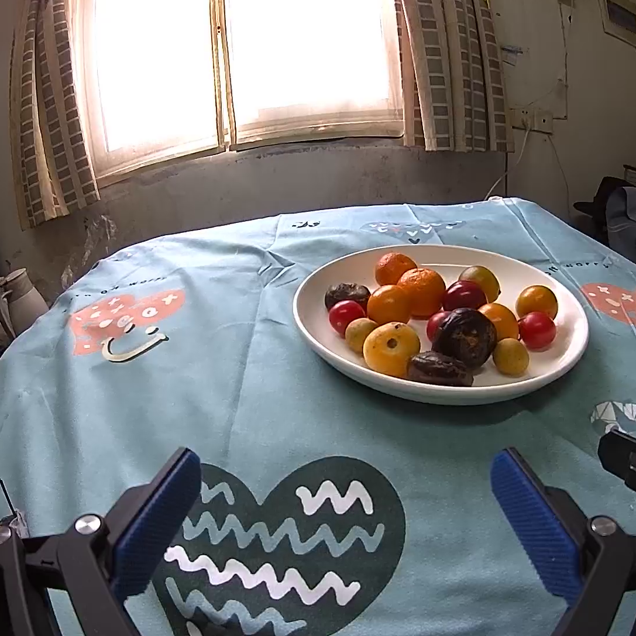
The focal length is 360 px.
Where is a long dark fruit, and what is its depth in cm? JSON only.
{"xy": [440, 370], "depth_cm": 20.7}
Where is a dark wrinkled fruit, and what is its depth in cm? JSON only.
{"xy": [348, 295], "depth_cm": 31.4}
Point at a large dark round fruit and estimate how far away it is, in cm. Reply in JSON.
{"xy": [465, 336], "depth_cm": 23.4}
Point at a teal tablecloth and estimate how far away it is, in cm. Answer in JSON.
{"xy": [70, 433], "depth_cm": 21.3}
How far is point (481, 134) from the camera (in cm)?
85.3
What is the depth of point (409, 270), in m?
0.319
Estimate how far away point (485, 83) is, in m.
0.765
